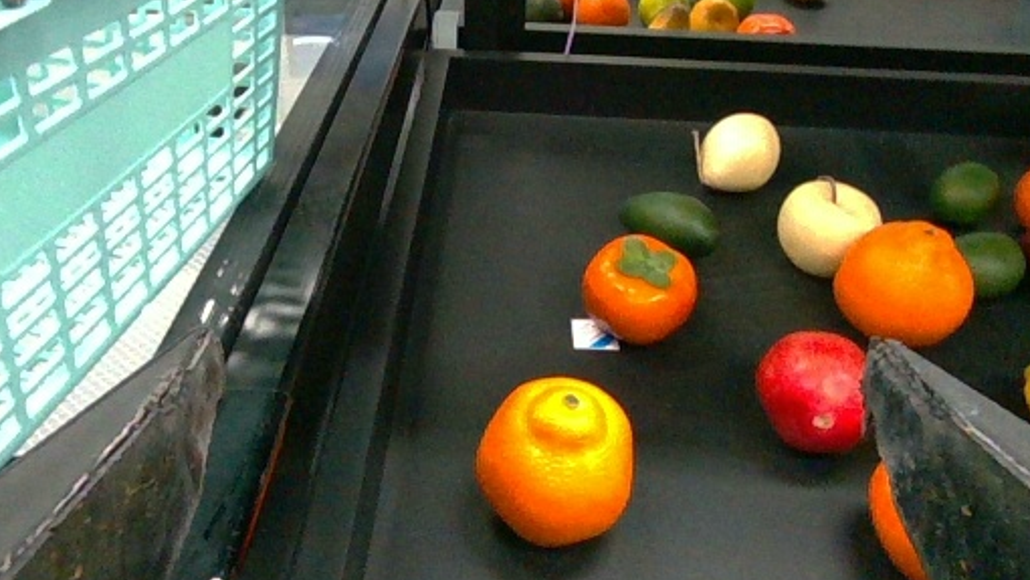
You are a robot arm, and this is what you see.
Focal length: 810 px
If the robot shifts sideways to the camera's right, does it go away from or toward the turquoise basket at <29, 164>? away from
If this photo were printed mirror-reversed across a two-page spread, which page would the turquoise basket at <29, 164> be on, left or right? right
